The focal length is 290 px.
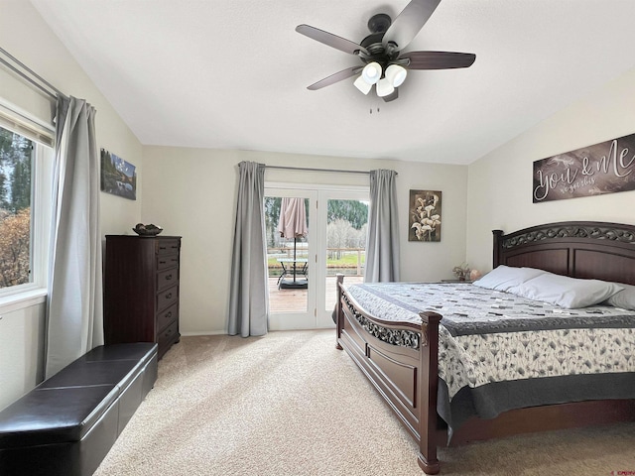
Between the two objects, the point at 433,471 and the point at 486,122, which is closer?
the point at 433,471

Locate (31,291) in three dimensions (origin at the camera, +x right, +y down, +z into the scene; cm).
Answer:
(-200, 37, 205)

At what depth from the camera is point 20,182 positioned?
6.48 feet

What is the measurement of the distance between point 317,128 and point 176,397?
9.84ft

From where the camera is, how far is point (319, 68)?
2.48 m

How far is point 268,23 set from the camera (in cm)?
204

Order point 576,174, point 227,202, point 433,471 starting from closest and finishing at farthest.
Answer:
point 433,471 < point 576,174 < point 227,202

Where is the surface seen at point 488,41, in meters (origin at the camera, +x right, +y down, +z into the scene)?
(1.28, -1.48, 2.21)

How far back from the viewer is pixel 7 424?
1.43 meters

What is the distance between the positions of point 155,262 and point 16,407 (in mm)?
1404

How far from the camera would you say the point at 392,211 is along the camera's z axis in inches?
164

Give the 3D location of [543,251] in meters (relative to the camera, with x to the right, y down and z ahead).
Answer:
(2.46, 0.15, 3.21)

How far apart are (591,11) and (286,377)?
3.64 meters

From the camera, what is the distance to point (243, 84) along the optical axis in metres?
2.68

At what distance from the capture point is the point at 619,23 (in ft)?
6.82

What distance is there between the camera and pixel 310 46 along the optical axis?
7.33ft

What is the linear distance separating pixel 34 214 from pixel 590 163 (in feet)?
15.4

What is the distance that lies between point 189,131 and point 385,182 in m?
2.61

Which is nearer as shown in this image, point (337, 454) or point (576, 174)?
point (337, 454)

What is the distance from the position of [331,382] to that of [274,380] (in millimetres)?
525

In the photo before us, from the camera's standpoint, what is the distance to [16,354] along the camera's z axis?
1.83 metres

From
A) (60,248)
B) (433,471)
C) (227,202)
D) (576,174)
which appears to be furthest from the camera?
(227,202)

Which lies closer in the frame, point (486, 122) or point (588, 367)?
point (588, 367)
